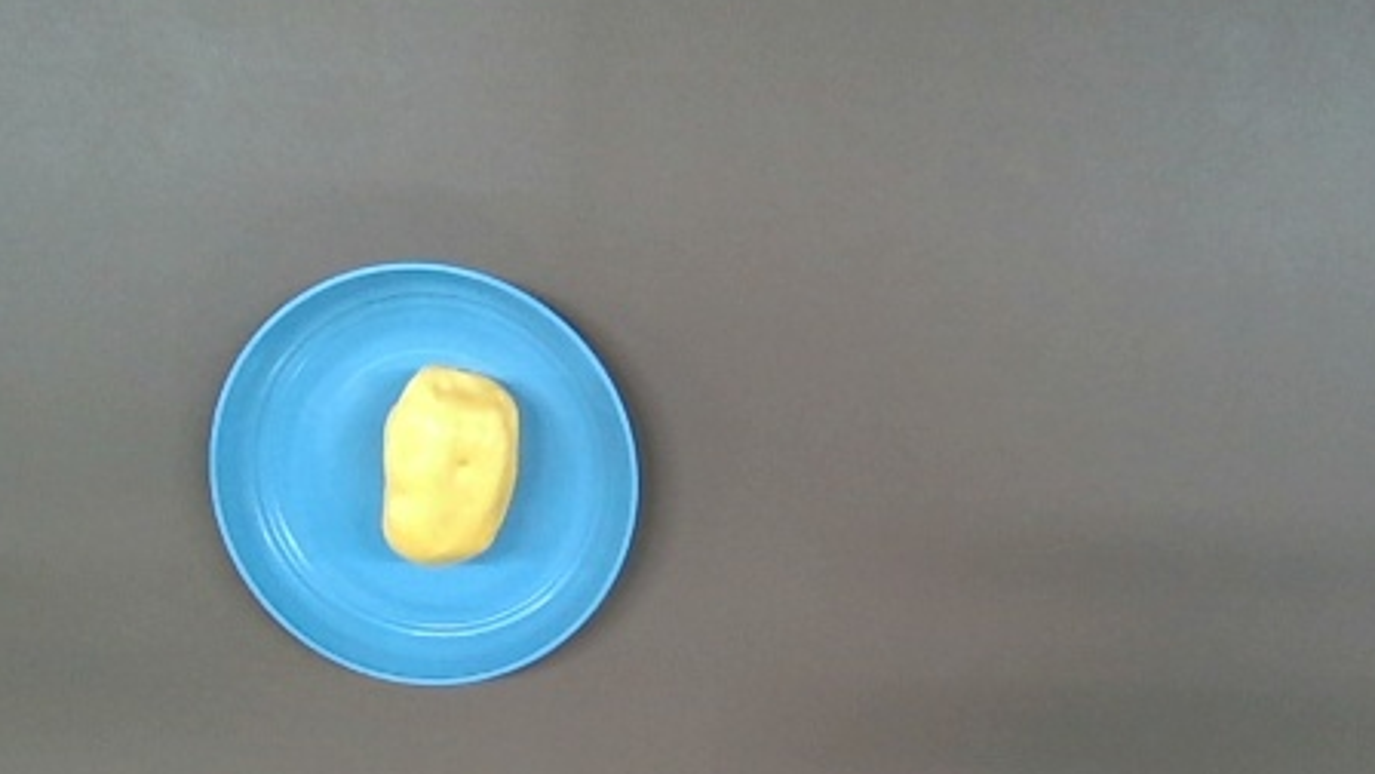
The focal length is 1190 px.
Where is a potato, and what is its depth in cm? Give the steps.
Pixel: (449, 462)
Edges: (452, 370), (452, 560)
Size in pixels = 560 - 370 = 190 px
Physical size ≈ 8.5 cm
Distance = focal length × physical size / size in pixels = 1190 × 8.5 / 190 = 53.2 cm
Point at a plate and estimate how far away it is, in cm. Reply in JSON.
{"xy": [572, 474], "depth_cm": 56.8}
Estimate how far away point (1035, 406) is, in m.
0.57
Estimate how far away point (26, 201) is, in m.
0.55
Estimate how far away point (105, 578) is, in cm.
58.9
